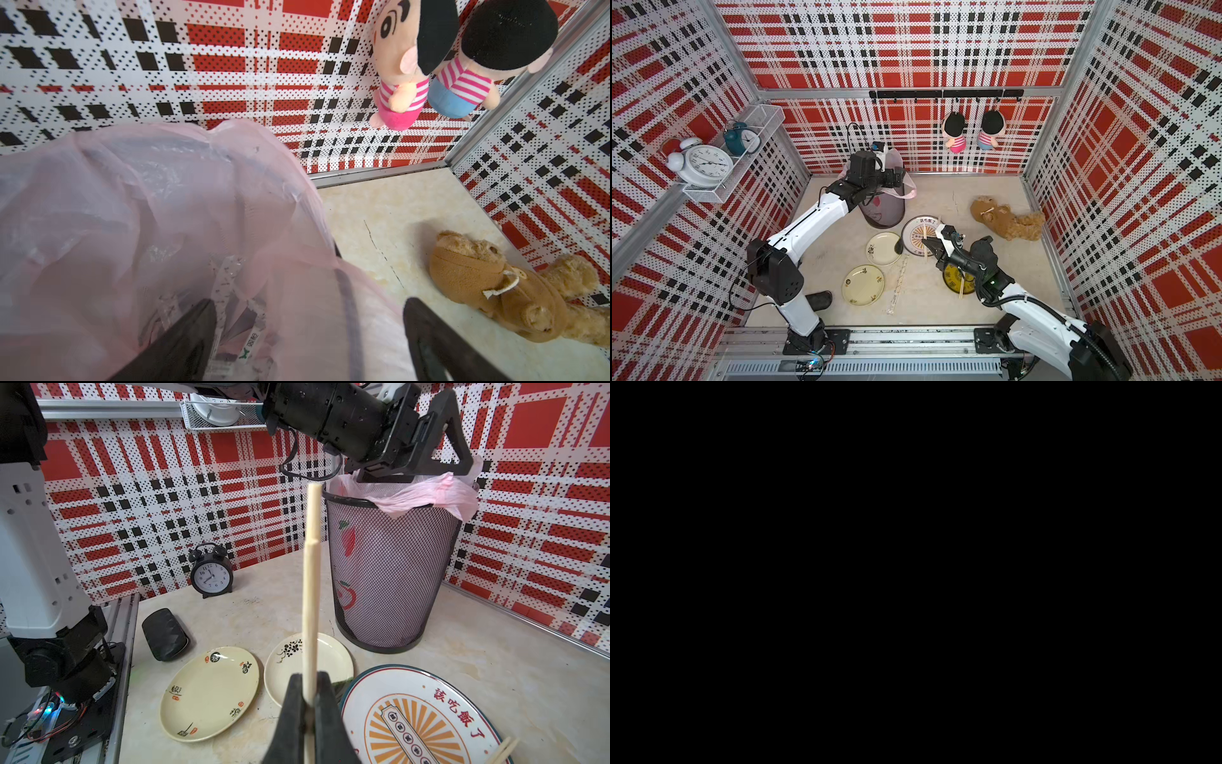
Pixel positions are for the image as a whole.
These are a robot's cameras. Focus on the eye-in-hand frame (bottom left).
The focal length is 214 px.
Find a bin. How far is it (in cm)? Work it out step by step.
Position in the image: (392, 581)
Edge pixels: (332, 575), (441, 583)
Span in the image = √((441 − 332)² + (583 − 575)²) = 109 px
Real span ≈ 18.2 cm
Distance = focal length × real span / span in the image = 214 × 18.2 / 109 = 35.7 cm
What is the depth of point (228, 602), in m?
0.569
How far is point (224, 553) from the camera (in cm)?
57.6
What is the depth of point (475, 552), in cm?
54.2
